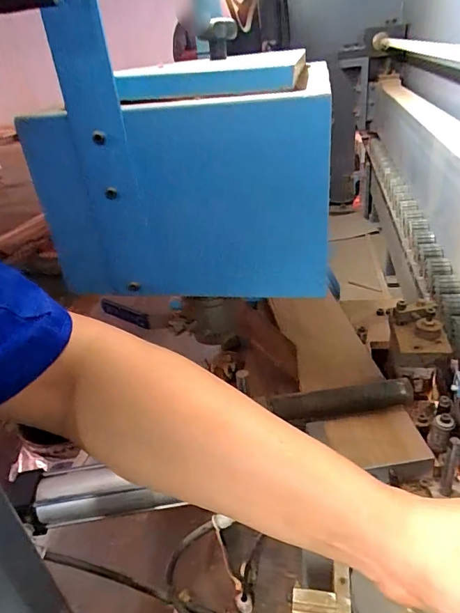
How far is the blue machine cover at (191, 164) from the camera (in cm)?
41.3
